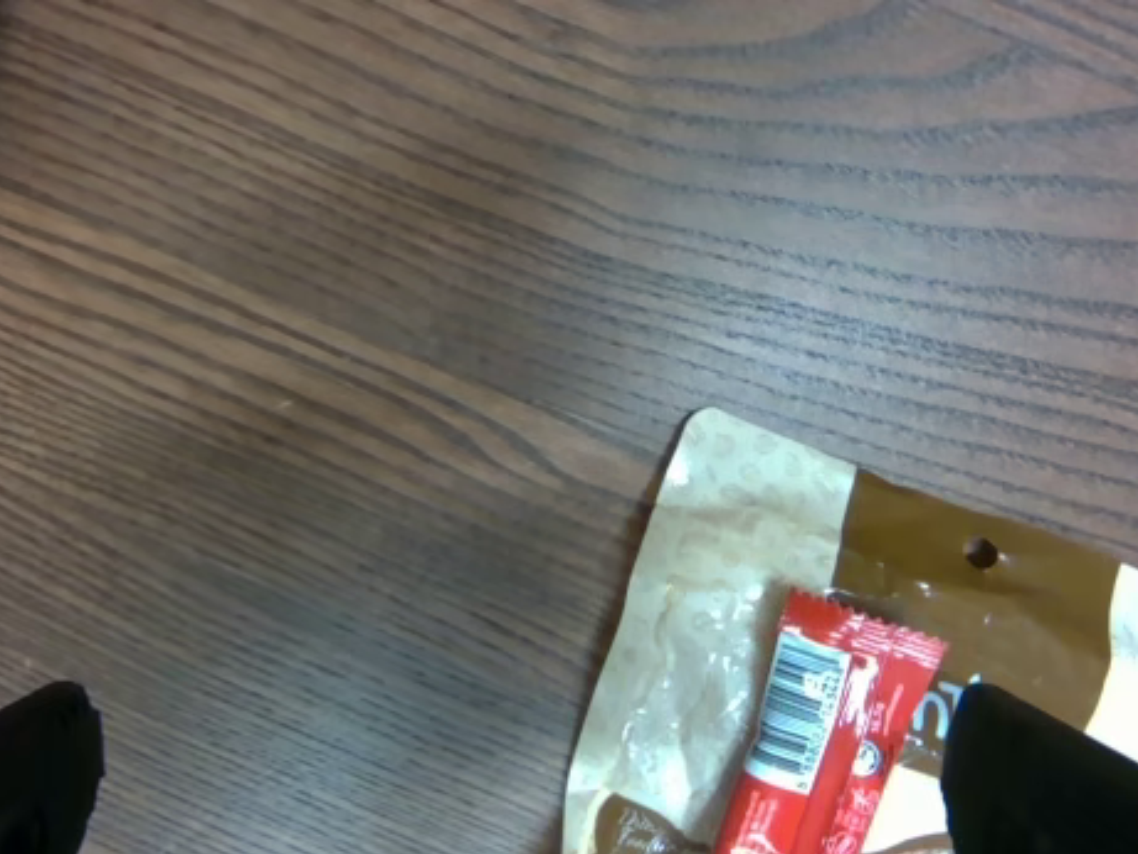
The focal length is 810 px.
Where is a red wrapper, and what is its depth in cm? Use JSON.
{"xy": [850, 665], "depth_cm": 17.1}
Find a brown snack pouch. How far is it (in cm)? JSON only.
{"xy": [1104, 642], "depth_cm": 18.9}
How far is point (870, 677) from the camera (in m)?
0.171
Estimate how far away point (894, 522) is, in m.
0.193
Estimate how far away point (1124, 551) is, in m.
0.197
